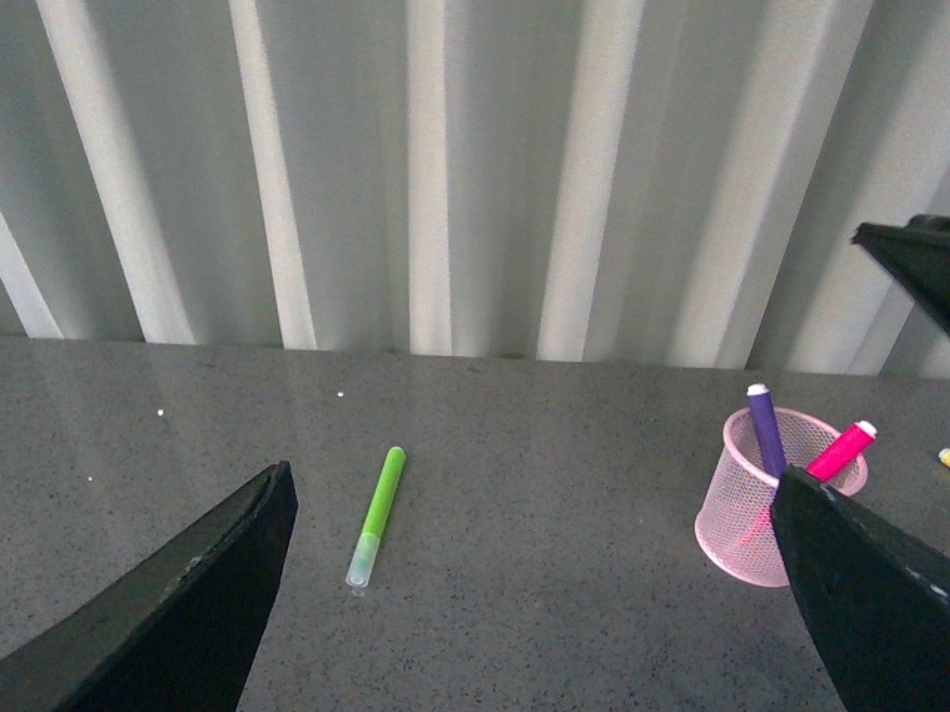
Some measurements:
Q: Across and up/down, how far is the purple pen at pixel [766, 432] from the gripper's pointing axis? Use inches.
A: right by 6.9 in, down by 6.0 in
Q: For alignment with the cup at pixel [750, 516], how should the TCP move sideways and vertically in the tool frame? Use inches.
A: right by 6.9 in, down by 8.5 in
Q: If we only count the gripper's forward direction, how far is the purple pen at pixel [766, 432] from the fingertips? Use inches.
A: about 8.7 in
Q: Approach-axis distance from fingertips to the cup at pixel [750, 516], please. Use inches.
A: about 8.4 in
